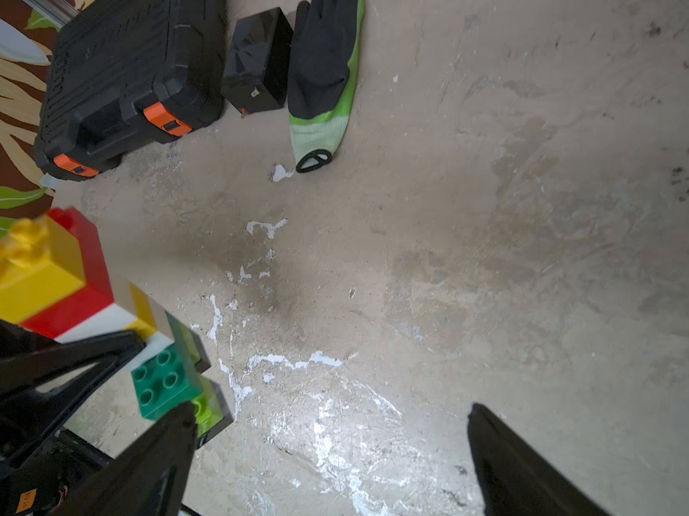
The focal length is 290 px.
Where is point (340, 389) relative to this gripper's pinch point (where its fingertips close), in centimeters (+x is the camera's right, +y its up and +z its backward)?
(0.1, -7.0, -19.0)

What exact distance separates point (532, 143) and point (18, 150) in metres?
0.873

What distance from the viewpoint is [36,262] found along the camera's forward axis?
0.113m

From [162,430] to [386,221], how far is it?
0.826 ft

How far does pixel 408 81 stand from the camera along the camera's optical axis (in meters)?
0.318

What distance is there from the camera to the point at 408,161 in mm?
302

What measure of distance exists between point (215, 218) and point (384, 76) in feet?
0.874

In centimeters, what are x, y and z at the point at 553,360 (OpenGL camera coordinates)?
(15.8, -7.3, -23.3)

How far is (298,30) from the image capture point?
0.366 meters

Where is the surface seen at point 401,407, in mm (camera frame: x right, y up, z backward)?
(50, -124, -264)

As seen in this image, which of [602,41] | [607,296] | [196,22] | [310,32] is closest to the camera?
[607,296]

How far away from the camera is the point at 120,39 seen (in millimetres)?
412

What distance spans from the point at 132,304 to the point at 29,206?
68.3 cm

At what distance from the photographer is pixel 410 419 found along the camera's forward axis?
0.260m

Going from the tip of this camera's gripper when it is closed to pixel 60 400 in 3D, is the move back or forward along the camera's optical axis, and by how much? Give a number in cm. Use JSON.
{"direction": "forward", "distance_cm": 5.7}

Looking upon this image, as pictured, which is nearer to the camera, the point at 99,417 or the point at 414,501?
the point at 414,501

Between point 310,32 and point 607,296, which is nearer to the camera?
point 607,296

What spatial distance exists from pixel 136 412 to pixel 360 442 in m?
0.318

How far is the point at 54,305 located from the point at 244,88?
30.4 centimetres

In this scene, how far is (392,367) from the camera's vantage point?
0.893 feet

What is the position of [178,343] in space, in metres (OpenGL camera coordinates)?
(-0.114, -0.055, -0.193)

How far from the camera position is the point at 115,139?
42.1cm

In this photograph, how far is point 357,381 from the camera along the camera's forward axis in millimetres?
281

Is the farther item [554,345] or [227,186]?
[227,186]

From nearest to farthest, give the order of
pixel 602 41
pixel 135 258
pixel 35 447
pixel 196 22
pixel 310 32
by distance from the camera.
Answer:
pixel 35 447, pixel 602 41, pixel 310 32, pixel 196 22, pixel 135 258

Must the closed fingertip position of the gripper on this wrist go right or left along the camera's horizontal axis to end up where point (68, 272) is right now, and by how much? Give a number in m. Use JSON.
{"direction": "left", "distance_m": 0.116}

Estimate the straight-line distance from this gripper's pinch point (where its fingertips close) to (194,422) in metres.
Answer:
0.049
